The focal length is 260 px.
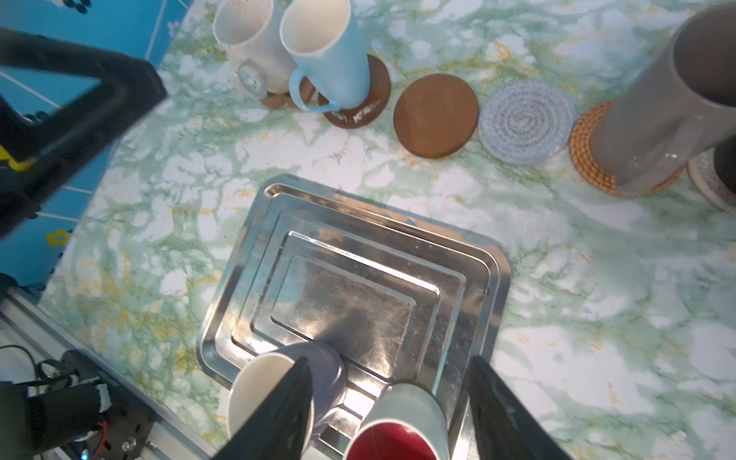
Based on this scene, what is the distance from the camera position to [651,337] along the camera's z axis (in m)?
0.242

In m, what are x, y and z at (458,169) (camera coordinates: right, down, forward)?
(0.087, -0.062, 0.320)

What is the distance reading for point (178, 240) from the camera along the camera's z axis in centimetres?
40.0

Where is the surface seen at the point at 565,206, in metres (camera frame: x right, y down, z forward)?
(0.193, -0.017, 0.283)

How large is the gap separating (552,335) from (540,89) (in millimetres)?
265

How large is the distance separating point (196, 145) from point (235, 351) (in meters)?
0.325

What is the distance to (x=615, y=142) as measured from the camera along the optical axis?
243 millimetres

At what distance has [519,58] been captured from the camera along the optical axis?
0.333 meters

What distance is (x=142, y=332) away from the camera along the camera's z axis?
1.239 feet

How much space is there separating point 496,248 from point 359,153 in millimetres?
210

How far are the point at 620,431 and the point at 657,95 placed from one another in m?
0.271

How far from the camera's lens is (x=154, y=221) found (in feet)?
1.378

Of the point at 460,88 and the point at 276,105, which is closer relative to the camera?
the point at 460,88

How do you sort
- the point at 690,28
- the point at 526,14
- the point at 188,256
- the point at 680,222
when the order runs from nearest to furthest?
the point at 690,28 < the point at 680,222 < the point at 526,14 < the point at 188,256

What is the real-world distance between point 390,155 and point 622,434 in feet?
1.166

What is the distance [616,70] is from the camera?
0.989ft

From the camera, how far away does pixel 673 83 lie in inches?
6.93

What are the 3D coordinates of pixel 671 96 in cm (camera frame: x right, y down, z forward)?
(19.9, -8.3, 18.0)

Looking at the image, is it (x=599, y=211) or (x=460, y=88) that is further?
(x=460, y=88)

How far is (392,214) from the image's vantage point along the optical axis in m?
0.319

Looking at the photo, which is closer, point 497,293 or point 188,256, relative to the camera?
point 497,293

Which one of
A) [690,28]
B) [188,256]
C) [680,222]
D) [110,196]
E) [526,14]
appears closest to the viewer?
[690,28]

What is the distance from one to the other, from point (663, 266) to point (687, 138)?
0.445 ft
